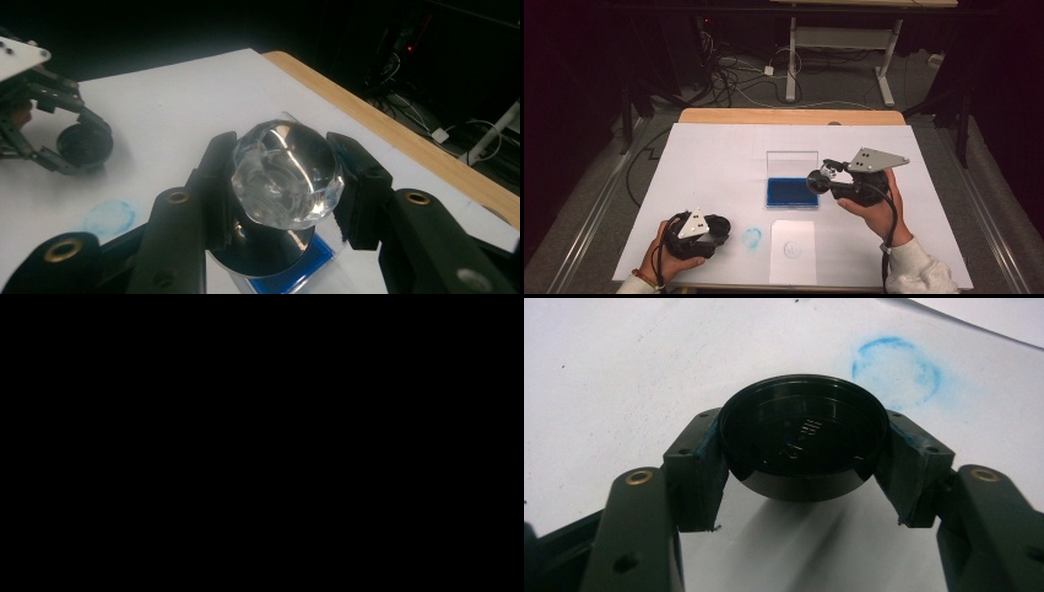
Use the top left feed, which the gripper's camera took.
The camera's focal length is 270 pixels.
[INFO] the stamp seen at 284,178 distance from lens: 3.2 in
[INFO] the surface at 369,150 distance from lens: 16.0 in
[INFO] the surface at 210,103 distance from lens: 17.9 in
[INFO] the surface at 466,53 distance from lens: 58.0 in
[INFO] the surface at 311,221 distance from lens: 3.2 in
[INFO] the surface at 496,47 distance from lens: 52.2 in
